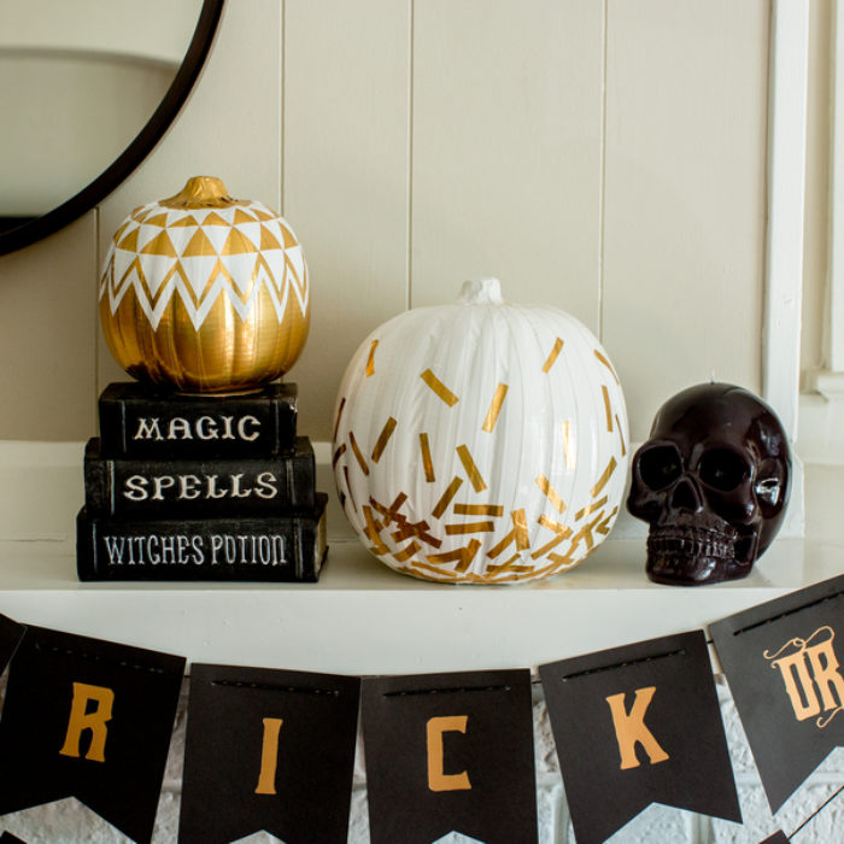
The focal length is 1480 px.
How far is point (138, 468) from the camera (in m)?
1.100
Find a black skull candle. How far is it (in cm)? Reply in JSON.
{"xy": [711, 485], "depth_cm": 111.4}
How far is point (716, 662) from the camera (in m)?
1.133
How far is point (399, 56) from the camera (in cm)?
121.9
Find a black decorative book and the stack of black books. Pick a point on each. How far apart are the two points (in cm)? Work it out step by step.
Black decorative book: at (204, 546), depth: about 110.5 cm
Stack of black books: at (199, 488), depth: about 110.2 cm
Offset in the image plane: about 4.3 cm
Depth offset = 110.5 - 110.2 = 0.3 cm
Total distance = sqrt(offset in the image plane^2 + depth offset^2) = sqrt(4.3^2 + 0.3^2) = 4.3 cm
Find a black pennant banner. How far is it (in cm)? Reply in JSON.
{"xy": [638, 734], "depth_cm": 111.4}
